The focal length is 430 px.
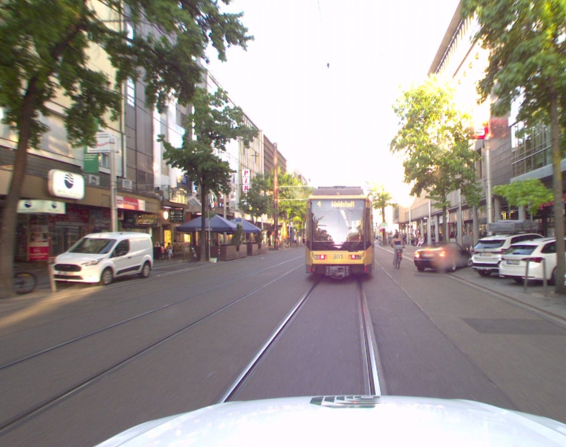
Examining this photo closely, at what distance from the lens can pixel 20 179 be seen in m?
13.1

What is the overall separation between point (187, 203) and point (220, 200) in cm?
746

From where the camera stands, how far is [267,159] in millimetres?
70057

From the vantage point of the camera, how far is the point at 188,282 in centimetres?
1588

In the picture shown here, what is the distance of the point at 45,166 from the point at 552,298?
21.1m

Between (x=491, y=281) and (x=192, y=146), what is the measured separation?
18.0 meters

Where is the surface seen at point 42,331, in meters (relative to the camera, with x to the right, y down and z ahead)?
(-4.06, 1.86, 7.99)

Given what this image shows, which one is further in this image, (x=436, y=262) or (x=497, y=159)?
(x=497, y=159)

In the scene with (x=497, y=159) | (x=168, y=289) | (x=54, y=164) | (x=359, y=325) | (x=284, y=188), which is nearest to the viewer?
(x=359, y=325)

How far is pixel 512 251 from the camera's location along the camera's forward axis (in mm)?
12638

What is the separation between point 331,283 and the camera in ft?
45.8

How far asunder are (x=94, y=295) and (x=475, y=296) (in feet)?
34.9

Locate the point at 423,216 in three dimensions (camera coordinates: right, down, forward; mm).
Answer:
(18501, -943, 53775)

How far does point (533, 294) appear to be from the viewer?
10.8m

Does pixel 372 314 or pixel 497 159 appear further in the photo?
pixel 497 159

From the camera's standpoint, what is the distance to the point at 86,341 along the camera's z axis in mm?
7024

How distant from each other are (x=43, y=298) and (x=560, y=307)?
43.2 feet

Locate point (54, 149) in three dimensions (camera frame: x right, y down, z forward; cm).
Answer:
(-1059, -343, 2203)

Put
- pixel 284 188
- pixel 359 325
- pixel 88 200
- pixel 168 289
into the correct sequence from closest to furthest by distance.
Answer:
1. pixel 359 325
2. pixel 168 289
3. pixel 88 200
4. pixel 284 188

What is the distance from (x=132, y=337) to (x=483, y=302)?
749cm

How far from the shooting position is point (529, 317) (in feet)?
25.2

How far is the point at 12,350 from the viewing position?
6594mm

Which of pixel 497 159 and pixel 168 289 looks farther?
pixel 497 159
